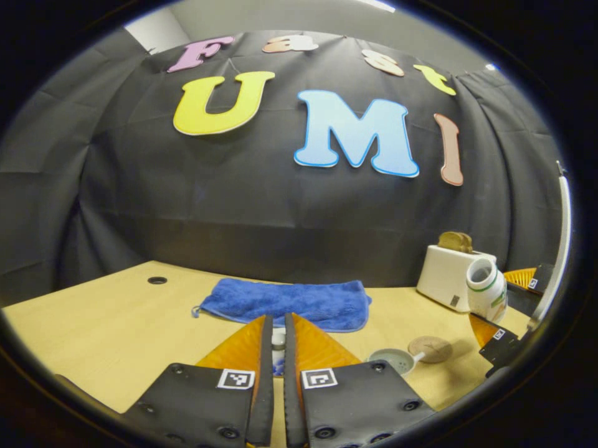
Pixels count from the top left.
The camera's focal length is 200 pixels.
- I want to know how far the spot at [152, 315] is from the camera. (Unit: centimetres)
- About 29.3 cm from the camera.
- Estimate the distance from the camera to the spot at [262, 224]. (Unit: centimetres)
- Roughly 62.5 cm.
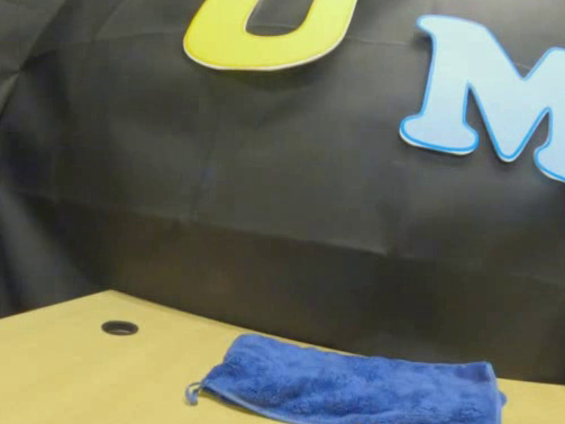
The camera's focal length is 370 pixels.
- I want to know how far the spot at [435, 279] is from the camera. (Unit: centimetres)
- About 56.9 cm from the camera.
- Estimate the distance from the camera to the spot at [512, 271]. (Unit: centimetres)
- Roughly 53.0 cm.
